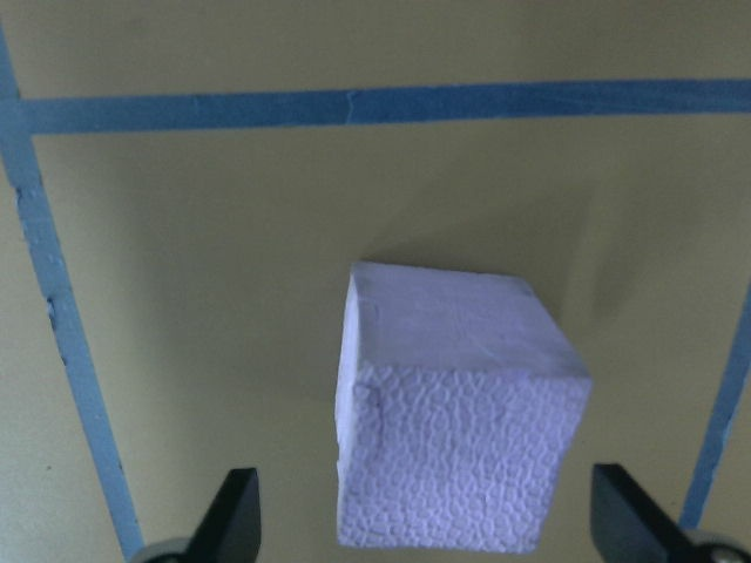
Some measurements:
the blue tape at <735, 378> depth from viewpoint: 20 centimeters.
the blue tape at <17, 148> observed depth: 16 centimeters.
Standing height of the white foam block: 6 centimeters.
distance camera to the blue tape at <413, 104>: 16 centimeters.
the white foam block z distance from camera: 13 centimeters.
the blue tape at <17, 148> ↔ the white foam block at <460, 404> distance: 14 centimeters.
